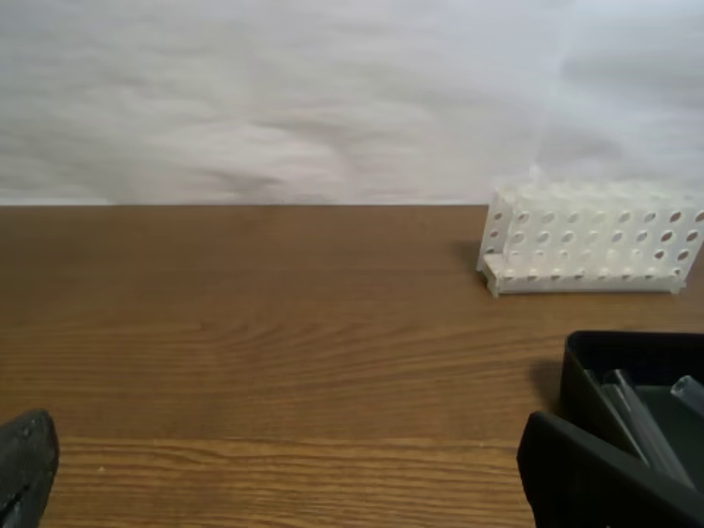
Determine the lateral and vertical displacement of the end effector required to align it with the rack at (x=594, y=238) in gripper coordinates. Right: 26.0 centimeters, then down: 9.6 centimeters
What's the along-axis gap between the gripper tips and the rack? 34.1 centimeters
